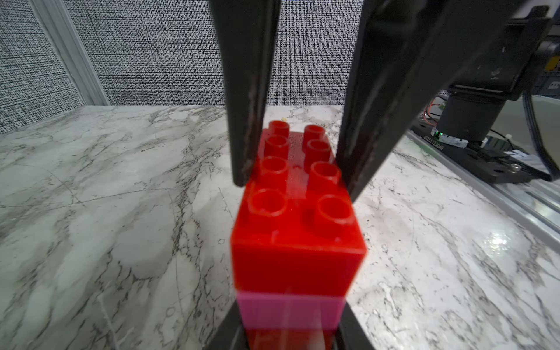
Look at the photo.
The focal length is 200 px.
**Question:** How far away does pixel (100, 232) sit from the point where this was shot?
(A) 5.7 inches
(B) 18.5 inches
(C) 12.5 inches
(D) 8.4 inches
**Answer:** A

**Question:** Checking: how far is pixel (179, 217) from my camera right now?
(A) 3.1 inches
(B) 6.2 inches
**Answer:** B

**Question:** How far apart, point to point, are pixel (179, 217) and pixel (117, 191)?
(A) 3.0 inches
(B) 1.4 inches
(C) 0.7 inches
(D) 6.2 inches
**Answer:** A

